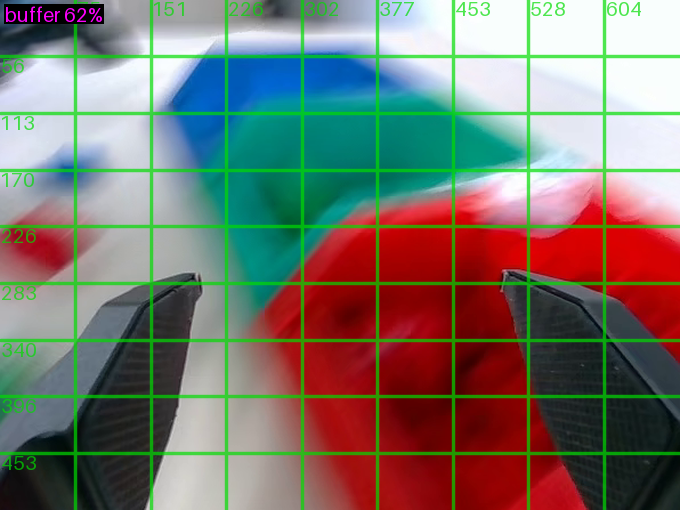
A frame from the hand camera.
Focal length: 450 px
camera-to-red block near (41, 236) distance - 24.2 cm
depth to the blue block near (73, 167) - 30.8 cm
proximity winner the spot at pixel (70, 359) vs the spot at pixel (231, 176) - the spot at pixel (70, 359)
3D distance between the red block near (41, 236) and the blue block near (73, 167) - 8.7 cm
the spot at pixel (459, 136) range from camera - 30.2 cm
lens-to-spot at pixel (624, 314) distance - 7.4 cm
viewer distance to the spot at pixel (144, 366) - 7.1 cm
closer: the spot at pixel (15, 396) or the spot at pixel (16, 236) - the spot at pixel (15, 396)
